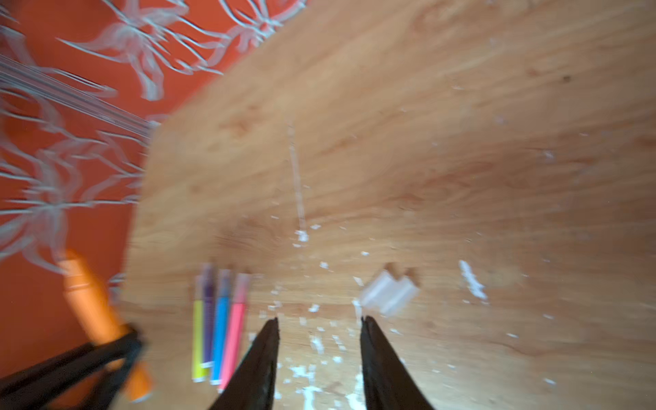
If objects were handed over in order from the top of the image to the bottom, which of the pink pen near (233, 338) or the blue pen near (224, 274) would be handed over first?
the blue pen
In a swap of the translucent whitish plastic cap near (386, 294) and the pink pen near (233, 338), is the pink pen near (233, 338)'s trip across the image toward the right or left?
right
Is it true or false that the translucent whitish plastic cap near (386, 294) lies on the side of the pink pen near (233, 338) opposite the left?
true
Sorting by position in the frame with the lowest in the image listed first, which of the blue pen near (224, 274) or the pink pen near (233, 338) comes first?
the pink pen
